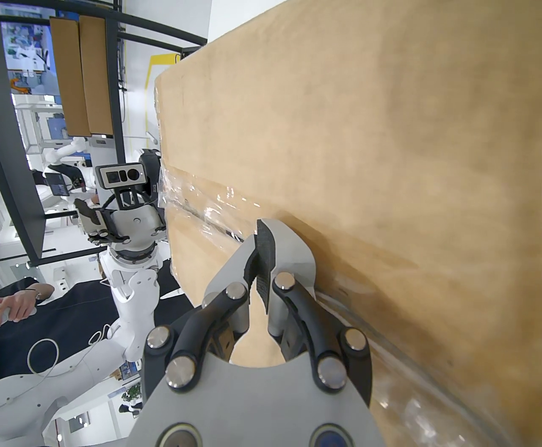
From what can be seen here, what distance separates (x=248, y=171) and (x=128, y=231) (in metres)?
0.221

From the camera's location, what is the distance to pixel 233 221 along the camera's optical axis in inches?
6.21

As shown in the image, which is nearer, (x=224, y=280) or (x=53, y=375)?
(x=224, y=280)

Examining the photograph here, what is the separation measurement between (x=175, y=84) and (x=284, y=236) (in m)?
0.160

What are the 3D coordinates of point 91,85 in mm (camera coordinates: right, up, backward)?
(-491, 396, -544)

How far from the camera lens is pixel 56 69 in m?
0.494

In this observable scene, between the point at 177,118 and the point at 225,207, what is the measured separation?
0.306ft

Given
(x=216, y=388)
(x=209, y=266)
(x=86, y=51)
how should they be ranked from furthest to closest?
(x=86, y=51), (x=209, y=266), (x=216, y=388)

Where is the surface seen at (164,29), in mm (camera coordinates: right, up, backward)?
(-294, 575, -562)

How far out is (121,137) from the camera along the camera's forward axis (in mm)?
638

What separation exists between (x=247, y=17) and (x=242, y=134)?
33.6 centimetres

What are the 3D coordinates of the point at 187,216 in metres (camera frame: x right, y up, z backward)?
(-0.078, 0.006, -0.208)

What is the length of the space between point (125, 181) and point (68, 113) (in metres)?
0.498

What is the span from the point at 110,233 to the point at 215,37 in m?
0.410

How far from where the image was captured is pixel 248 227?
0.488ft

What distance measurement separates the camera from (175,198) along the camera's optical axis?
0.215 metres

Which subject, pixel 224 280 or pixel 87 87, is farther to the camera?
pixel 87 87

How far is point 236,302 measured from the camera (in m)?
0.079

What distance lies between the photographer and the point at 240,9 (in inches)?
12.47

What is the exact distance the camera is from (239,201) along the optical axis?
0.147m

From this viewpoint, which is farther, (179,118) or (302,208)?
(179,118)

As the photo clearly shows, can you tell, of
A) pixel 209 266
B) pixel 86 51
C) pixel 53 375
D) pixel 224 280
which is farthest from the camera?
pixel 86 51

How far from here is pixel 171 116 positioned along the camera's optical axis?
18.0 centimetres
